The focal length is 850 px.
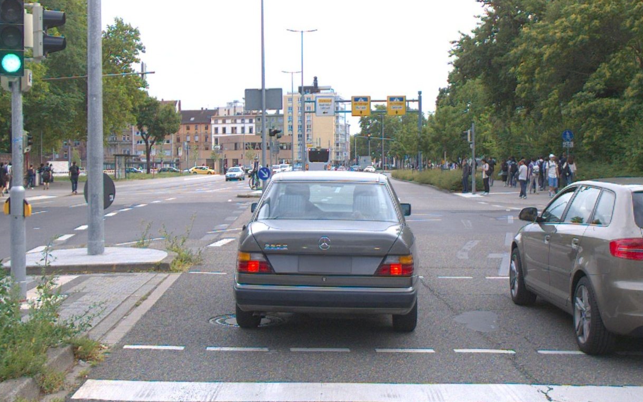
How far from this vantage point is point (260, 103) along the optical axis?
39.5 metres

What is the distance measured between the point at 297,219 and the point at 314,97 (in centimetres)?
7013

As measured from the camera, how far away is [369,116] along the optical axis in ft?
253

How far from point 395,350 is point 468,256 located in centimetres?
742

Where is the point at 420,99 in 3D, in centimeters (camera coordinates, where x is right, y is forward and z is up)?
(908, 7762, 882)

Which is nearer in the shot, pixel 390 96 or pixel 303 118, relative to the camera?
pixel 303 118

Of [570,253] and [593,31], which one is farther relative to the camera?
[593,31]

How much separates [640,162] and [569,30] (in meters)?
9.56

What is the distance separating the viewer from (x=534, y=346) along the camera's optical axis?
24.5ft

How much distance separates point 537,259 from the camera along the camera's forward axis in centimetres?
893

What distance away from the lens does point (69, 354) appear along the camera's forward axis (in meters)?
6.37

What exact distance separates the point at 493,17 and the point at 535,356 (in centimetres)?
6582

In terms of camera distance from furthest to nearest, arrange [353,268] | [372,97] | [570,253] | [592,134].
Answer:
[372,97] → [592,134] → [570,253] → [353,268]

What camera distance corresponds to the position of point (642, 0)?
144 feet

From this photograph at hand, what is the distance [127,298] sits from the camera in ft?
31.0

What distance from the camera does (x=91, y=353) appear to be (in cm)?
657

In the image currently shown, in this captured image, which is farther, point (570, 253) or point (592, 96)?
point (592, 96)

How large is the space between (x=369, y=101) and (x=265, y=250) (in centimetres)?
7129

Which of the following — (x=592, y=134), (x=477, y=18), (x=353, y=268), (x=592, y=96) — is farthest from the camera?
(x=477, y=18)

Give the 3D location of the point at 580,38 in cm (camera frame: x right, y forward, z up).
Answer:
(1371, 4472, 822)

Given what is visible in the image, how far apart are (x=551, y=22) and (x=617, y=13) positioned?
21.3ft

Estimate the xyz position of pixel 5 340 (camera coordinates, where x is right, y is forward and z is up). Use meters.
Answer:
(-2.05, 5.56, -0.86)

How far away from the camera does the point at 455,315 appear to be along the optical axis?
889 centimetres
